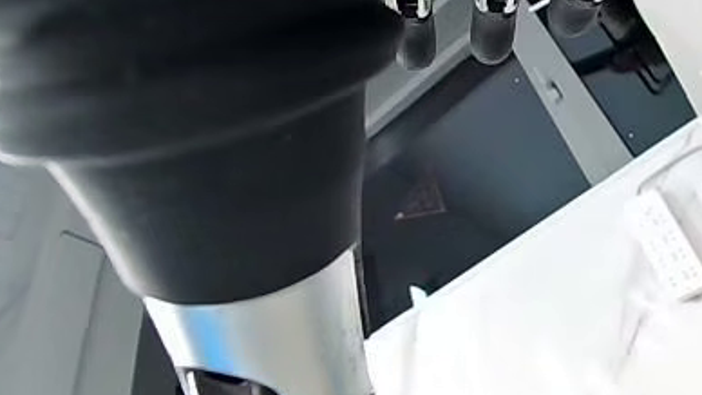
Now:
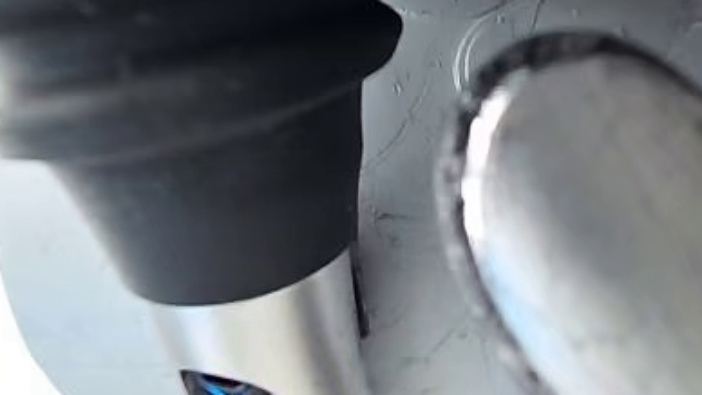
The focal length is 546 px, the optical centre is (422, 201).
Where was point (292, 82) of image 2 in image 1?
on the gripper
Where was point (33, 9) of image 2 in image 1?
on the gripper
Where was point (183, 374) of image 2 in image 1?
on the gripper
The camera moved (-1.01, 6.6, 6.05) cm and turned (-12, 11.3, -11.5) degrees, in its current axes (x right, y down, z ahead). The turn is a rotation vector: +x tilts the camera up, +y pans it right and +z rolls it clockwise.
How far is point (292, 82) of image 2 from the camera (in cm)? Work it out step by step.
Same point in image 1: it moves with the camera, so can't triangulate
Estimated depth: about 5.0 cm
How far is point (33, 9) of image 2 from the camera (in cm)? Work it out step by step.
Same point in image 1: it moves with the camera, so can't triangulate
Estimated depth: about 4.6 cm
